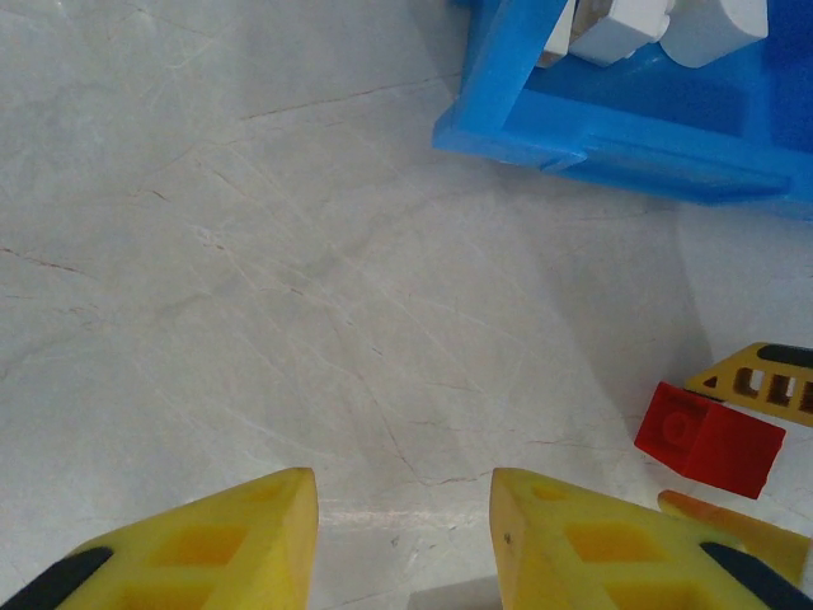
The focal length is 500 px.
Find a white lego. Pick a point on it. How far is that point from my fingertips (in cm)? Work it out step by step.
Where the fingertips would meet: at (403, 495), depth ≈ 9.3 cm
White lego: at (611, 28), depth ≈ 16.8 cm
Ahead = object depth - fingertip depth = 16.8 - 9.3 = 7.5 cm
Right of the fingertips ≈ 7.1 cm
Down from the fingertips ≈ -13.0 cm
Straight-line distance = sqrt(ahead^2 + right^2 + down^2) = sqrt(7.5^2 + 7.1^2 + (-13.0)^2) = 16.6 cm
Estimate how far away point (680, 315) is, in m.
0.221
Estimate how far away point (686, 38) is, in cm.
18.7
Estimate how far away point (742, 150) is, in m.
0.154
